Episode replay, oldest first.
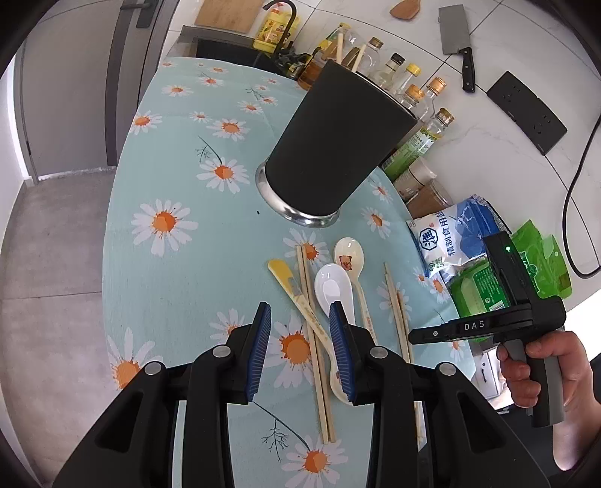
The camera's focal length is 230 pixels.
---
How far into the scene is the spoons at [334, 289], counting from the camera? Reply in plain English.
I'd estimate 0.210 metres.
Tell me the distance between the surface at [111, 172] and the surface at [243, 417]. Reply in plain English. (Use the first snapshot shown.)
Close to 1.567 metres.
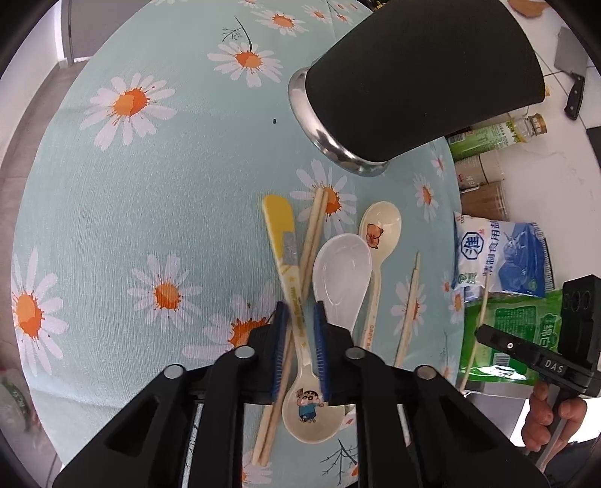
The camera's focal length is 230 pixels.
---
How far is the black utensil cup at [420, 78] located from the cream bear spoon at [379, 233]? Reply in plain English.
That's roughly 0.119 metres.
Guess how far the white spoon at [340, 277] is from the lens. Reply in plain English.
0.141 metres.
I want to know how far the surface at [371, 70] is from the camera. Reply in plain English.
Around 0.101 metres.
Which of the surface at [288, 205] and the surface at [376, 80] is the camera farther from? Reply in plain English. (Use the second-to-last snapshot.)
The surface at [376, 80] lies farther out.
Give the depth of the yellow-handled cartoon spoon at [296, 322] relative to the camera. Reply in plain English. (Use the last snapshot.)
Its depth is about 0.128 metres.
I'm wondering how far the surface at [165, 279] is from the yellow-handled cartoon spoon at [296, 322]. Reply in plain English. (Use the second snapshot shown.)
Just about 0.075 metres.
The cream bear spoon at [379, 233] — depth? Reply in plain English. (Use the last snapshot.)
The depth is 0.176 metres.
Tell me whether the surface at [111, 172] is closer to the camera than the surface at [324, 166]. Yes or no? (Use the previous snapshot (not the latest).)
No.
